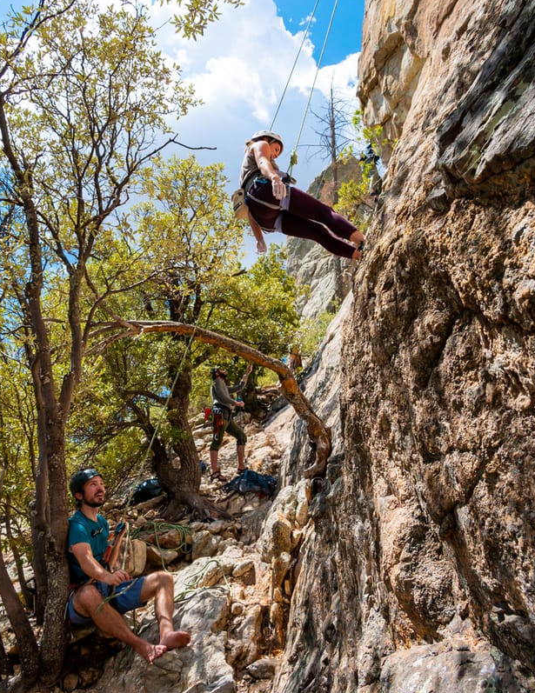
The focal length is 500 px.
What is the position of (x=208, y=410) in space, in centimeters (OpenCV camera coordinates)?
(-126, 136, 1064)

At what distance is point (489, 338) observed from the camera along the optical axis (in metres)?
2.21

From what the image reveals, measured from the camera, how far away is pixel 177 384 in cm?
1035

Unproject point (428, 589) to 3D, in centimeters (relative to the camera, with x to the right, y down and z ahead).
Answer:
(81, 123, 259)

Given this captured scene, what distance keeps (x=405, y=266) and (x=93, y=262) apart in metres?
7.79

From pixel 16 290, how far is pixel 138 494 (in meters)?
5.78

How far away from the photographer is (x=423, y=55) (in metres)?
5.63

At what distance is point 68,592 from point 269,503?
388cm

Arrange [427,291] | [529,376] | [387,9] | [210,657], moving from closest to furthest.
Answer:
[529,376]
[427,291]
[210,657]
[387,9]

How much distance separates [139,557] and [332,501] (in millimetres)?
3240

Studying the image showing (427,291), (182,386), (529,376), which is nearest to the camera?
(529,376)

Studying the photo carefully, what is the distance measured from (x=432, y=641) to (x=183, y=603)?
11.9 feet

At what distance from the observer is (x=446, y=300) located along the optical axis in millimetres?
2583

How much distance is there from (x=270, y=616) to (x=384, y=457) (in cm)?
292

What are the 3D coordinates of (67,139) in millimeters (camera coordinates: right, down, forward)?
(-2570, -2659, 6366)

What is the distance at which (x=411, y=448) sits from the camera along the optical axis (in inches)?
115

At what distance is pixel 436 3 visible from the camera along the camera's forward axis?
485cm

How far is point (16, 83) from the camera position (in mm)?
5673

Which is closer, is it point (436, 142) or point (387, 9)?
point (436, 142)

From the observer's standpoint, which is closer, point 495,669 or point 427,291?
point 495,669

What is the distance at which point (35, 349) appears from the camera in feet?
20.6

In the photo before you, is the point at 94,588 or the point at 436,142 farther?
the point at 94,588

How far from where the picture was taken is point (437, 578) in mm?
2582
